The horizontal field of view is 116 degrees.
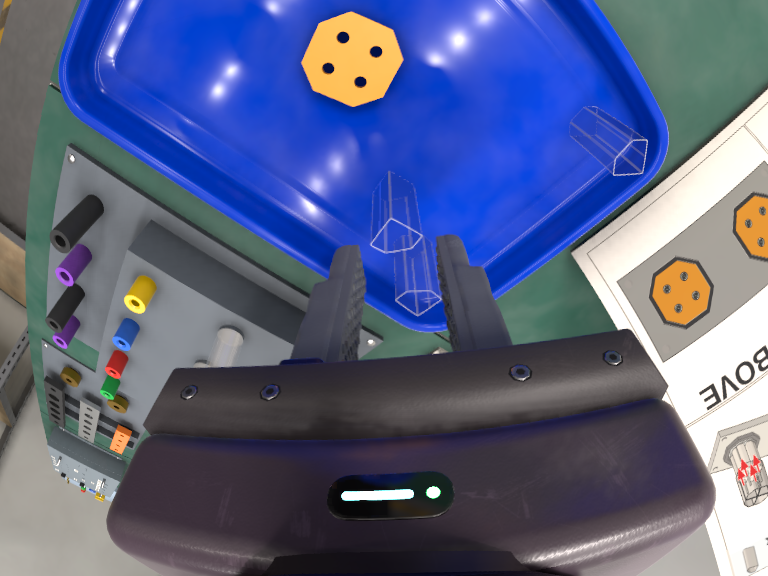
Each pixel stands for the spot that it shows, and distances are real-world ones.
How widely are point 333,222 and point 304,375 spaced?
0.15 m

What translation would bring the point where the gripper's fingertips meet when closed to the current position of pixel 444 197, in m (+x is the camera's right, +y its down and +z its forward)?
(0.028, -0.039, 0.045)

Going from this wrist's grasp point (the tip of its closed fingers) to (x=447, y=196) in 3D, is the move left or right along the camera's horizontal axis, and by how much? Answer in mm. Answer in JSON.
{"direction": "right", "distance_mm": 29}

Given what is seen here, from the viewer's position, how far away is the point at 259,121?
0.18 metres

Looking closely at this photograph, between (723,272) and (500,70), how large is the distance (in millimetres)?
176

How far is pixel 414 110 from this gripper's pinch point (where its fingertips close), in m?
0.08

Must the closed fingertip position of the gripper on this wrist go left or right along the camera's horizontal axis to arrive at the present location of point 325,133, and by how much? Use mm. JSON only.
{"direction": "left", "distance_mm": 37}

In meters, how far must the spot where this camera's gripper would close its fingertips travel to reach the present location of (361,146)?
0.07

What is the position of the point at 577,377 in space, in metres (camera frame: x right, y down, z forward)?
(0.037, 0.017, 0.065)

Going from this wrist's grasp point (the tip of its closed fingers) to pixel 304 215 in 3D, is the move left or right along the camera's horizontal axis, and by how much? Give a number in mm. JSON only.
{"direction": "left", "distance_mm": 54}

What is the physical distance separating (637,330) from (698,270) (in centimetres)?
5.5

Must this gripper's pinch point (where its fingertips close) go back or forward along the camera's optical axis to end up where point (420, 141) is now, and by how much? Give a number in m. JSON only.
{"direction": "forward", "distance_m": 0.023}

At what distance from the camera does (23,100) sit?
0.75m

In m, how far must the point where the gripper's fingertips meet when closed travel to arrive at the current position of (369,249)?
0.07

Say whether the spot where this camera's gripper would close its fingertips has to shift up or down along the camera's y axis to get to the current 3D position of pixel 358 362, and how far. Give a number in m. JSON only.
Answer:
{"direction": "down", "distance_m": 0.028}

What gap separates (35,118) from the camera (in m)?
0.81

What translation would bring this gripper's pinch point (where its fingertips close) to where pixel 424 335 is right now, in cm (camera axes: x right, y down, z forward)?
(2.5, 4.9, 12.9)

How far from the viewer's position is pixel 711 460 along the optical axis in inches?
5.97

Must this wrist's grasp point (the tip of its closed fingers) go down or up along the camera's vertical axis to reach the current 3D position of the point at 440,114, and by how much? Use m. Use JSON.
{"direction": "up", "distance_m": 0.076}

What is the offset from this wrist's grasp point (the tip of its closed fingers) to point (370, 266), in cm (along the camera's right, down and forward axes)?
(-1.5, -0.2, 7.8)
